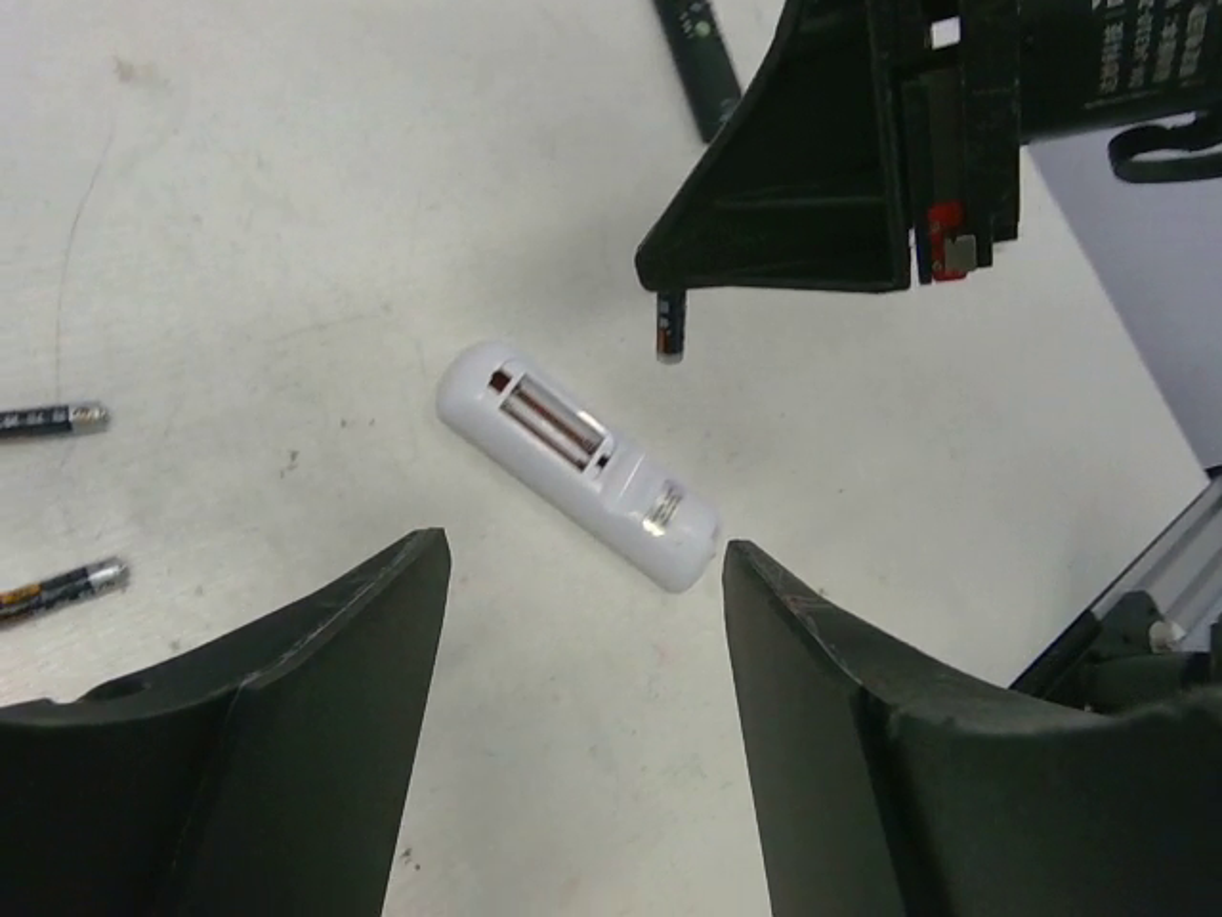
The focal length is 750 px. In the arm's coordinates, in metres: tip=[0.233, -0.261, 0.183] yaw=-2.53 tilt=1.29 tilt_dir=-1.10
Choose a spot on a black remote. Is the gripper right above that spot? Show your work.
Black remote: pixel (694, 37)
Spot straight below the gripper: (398, 647)
Error right in the picture ~ 0.124 m
Error up in the picture ~ 0.361 m
Picture right, in the arm's axes = (cos(yaw), sin(yaw)) = (cos(-2.53), sin(-2.53)) = (-0.819, -0.574)
Picture up, in the arm's axes = (-sin(yaw), cos(yaw)) = (0.574, -0.819)
Move = error right * picture right + error up * picture up = 0.124 * (-0.819, -0.574) + 0.361 * (0.574, -0.819) = (0.106, -0.367) m
Goal = tip + move = (0.233, -0.261) + (0.106, -0.367) = (0.339, -0.628) m
Length of the move = sqrt(0.106**2 + (-0.367)**2) = 0.382 m
Lined up (within 0.02 m)? 0.382 >= 0.02, so no
